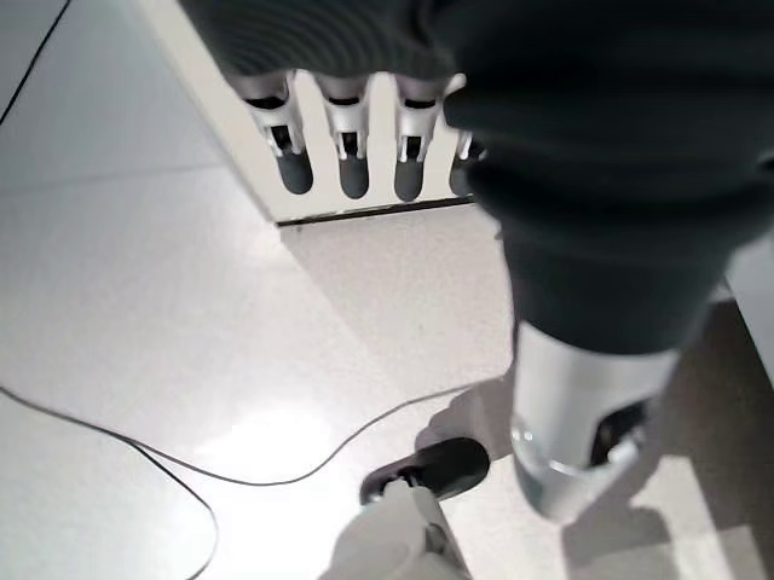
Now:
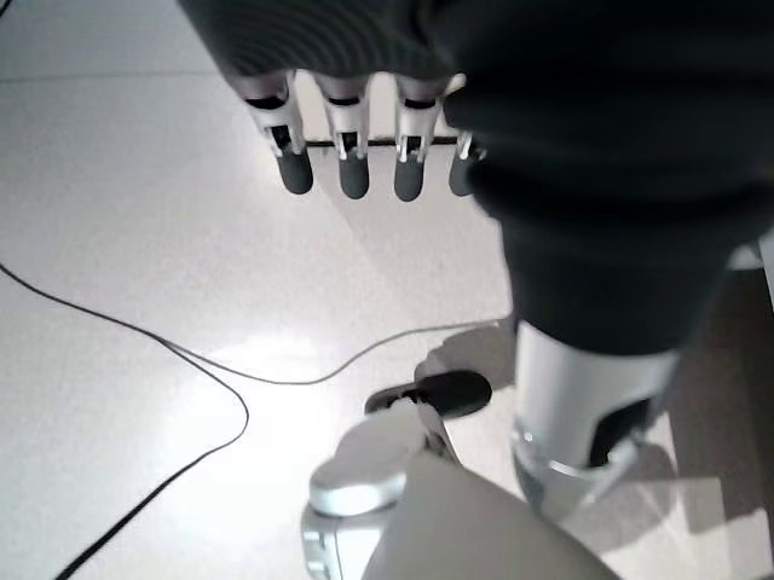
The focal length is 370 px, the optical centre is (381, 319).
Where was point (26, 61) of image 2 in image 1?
[15, 180]
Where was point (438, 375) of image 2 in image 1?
[432, 446]
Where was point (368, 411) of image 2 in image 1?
[362, 500]
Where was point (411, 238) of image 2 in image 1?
[390, 305]
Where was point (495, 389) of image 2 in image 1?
[493, 457]
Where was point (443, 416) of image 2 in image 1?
[440, 496]
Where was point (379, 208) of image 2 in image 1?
[355, 276]
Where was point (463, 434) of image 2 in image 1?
[464, 511]
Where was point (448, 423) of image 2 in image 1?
[446, 503]
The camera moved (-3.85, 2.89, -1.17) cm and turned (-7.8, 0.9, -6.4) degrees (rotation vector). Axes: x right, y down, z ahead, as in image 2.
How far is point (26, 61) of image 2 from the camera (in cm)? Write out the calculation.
Match in image 1: (15, 180)
Lens distortion: too large to triangulate
Depth: about 76.6 cm
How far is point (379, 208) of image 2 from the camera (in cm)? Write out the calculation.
Match in image 1: (355, 276)
Lens distortion: small
Corrected for the turn = (355, 276) rotated by (7.8, -0.9, 6.4) degrees = (356, 221)
Shift in x = 356 - 379 = -23 px
Pixels from centre = 356 - 381 = -25 px
Depth = (focal length * move right - pixels from centre * move ahead) / shift = (370 * (-3.85) - (-25) * (-1.17)) / (-23) = (-1424.5 - 29.25) / (-23) = -1453.75 / (-23) = 63.2 cm
